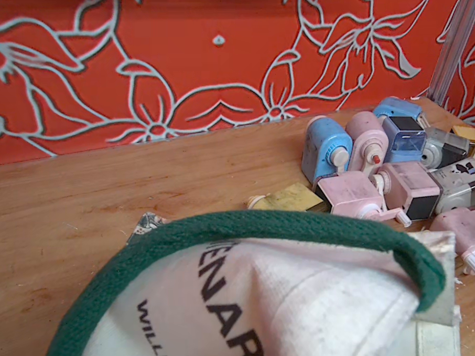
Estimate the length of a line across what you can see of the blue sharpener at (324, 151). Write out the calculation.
Physical span ≈ 7.0 cm
Edge pixels: (304, 148), (349, 155)
Span in the image = √((349 - 304)² + (155 - 148)²) = 46 px
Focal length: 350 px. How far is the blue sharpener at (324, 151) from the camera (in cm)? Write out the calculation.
Depth = focal length · physical span / span in the image = 350 · 7.0 / 46 = 53.3 cm
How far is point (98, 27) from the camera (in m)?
0.477
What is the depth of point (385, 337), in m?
0.090
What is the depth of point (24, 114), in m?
0.489
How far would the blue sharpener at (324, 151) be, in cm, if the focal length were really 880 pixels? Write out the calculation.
Depth = focal length · physical span / span in the image = 880 · 7.0 / 46 = 133.9 cm
